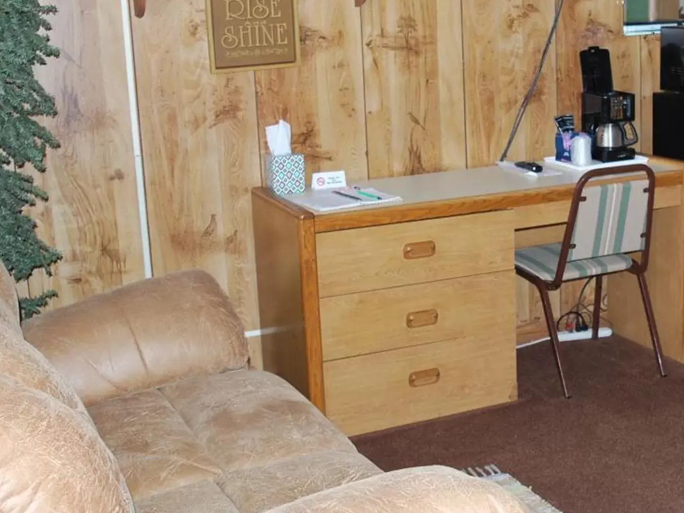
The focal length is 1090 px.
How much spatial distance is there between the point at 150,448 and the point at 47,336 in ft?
1.51

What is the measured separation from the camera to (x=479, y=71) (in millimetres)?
3971

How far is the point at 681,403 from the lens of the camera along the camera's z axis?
352 cm

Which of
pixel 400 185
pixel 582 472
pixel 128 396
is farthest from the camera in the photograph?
pixel 400 185

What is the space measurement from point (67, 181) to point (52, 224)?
5.6 inches

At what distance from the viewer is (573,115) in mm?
4137

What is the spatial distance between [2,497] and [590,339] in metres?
3.21

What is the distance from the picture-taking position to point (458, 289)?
11.3 ft

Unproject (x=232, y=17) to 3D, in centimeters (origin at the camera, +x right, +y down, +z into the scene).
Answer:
(-35, -77, 359)

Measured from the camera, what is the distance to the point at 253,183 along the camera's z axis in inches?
147

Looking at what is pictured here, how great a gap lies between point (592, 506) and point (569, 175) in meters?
1.27

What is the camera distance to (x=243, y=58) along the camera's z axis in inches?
143

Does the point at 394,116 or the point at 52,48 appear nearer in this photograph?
the point at 52,48

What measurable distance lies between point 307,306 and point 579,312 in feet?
4.81

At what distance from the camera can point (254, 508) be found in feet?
6.57

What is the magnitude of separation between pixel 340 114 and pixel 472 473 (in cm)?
136

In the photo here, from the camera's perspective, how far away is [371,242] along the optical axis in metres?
3.31

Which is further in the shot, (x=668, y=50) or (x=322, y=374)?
(x=668, y=50)

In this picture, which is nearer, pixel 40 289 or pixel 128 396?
pixel 128 396

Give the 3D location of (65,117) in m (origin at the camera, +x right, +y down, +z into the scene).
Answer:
(-0.84, -0.43, 3.47)

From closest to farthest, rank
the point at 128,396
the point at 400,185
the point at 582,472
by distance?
the point at 128,396, the point at 582,472, the point at 400,185

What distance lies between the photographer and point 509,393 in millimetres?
3604

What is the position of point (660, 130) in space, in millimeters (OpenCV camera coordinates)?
(1229, -484, 4103)
